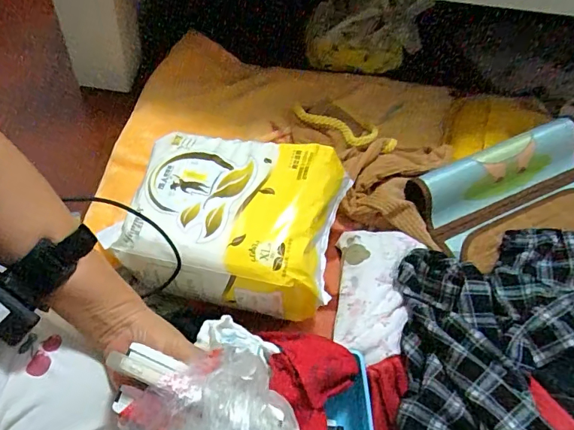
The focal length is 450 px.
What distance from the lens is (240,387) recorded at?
1.039ft

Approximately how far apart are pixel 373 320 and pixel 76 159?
0.58 m

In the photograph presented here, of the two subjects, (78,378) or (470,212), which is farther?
(470,212)

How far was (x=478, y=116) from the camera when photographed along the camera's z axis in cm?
95.1

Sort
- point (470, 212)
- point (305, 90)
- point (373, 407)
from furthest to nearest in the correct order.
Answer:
point (305, 90), point (470, 212), point (373, 407)

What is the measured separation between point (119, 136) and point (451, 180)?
0.59m

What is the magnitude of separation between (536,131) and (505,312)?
34.6 cm

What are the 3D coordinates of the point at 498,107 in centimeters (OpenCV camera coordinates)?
(40.3, -20.8, 94.1)

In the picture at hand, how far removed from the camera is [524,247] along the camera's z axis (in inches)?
28.14

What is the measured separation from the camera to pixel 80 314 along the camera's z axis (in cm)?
35.5

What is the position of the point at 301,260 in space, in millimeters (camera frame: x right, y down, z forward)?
(16, 56, 556)

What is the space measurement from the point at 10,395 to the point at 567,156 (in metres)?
0.88

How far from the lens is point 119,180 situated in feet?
2.59

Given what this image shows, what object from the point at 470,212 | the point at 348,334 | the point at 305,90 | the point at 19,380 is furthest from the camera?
the point at 305,90

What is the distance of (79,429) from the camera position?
35.1cm

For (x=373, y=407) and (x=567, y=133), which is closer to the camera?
(x=373, y=407)

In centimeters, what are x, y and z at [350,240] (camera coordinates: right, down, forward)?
(9.7, 4.0, 72.5)

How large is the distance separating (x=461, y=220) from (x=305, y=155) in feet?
1.02

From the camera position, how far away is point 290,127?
2.852 feet

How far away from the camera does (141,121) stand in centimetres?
85.7

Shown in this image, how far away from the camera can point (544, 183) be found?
81.7cm

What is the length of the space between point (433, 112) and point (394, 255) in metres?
0.42

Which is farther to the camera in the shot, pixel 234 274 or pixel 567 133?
pixel 567 133
